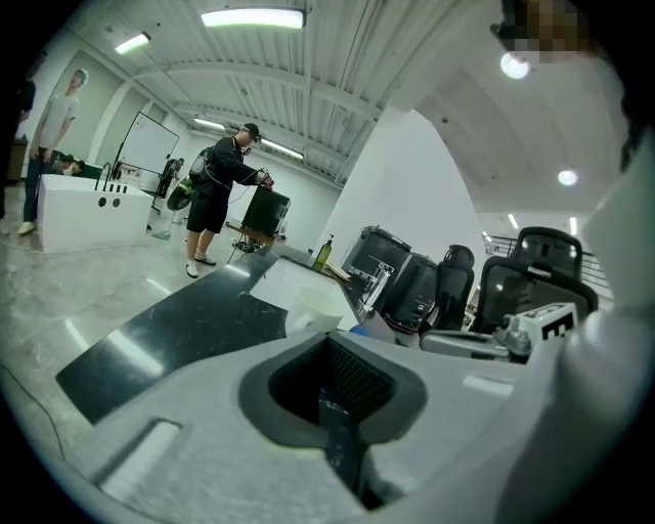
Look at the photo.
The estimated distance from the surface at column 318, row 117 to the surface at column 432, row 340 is 11 feet.
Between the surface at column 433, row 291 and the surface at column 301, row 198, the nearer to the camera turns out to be the surface at column 433, row 291.
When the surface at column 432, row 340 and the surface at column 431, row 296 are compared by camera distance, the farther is the surface at column 431, row 296.
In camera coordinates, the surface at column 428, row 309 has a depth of 6 feet.
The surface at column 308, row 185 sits 14 feet from the camera.
